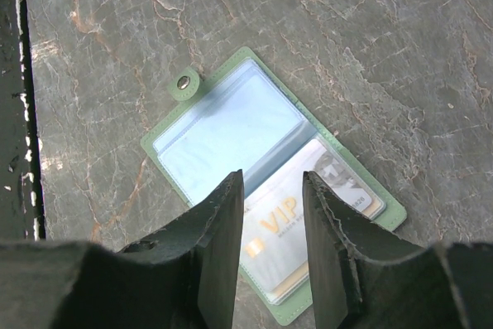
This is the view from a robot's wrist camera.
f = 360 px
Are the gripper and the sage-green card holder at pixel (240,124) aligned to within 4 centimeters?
no
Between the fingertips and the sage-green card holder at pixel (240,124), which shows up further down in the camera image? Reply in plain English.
The fingertips are further down in the camera image.
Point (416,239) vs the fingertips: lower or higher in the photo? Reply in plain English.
Point (416,239) is lower in the photo.
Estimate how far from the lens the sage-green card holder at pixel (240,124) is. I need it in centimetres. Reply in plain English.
The sage-green card holder at pixel (240,124) sits about 24.0 centimeters away.
